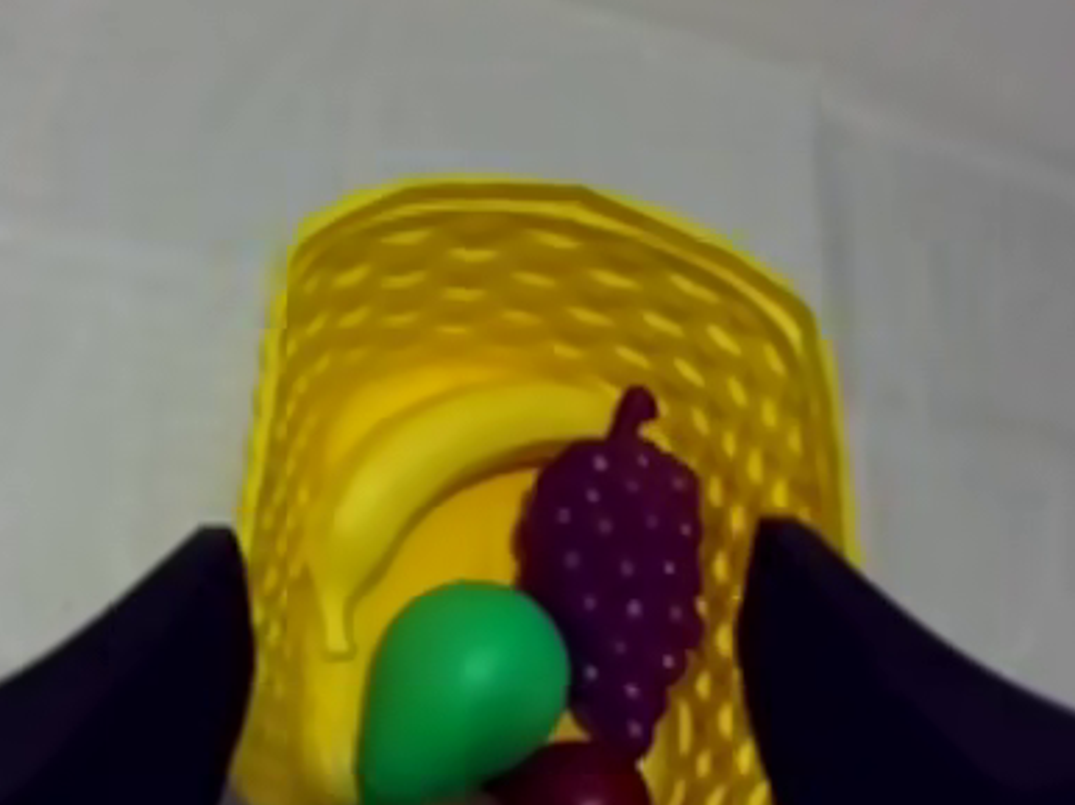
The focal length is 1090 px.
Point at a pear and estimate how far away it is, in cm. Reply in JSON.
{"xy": [460, 683], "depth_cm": 28.5}
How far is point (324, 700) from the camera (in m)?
0.30
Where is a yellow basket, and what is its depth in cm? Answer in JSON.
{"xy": [407, 240], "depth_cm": 34.1}
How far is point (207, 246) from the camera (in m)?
0.41
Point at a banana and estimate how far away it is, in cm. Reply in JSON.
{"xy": [421, 463], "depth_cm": 35.8}
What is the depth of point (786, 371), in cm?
35.3
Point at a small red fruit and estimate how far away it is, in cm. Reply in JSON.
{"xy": [577, 792], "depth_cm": 27.9}
